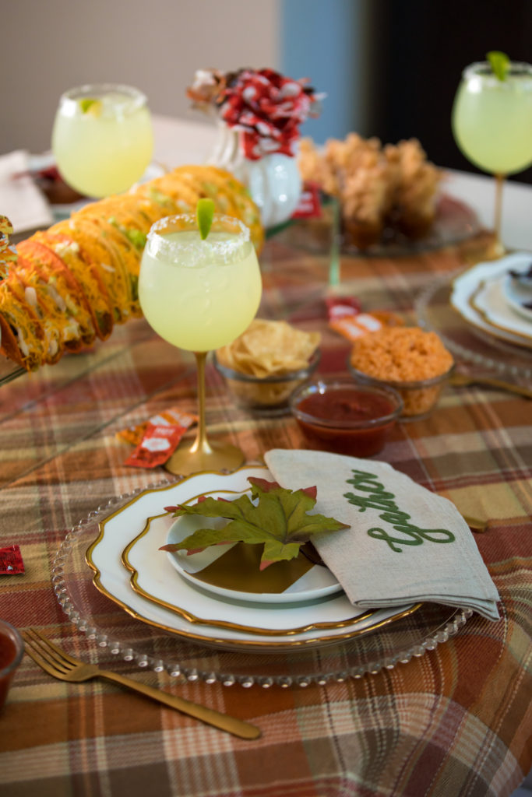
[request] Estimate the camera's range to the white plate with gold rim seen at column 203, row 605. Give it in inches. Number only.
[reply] 39.6
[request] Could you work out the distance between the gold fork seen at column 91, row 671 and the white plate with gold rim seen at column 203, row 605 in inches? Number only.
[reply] 3.8
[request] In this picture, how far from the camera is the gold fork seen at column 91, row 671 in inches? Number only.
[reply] 38.8
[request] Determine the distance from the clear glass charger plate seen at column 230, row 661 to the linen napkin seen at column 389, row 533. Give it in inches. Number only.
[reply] 6.6
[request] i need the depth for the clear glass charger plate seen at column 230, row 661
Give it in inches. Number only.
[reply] 39.0
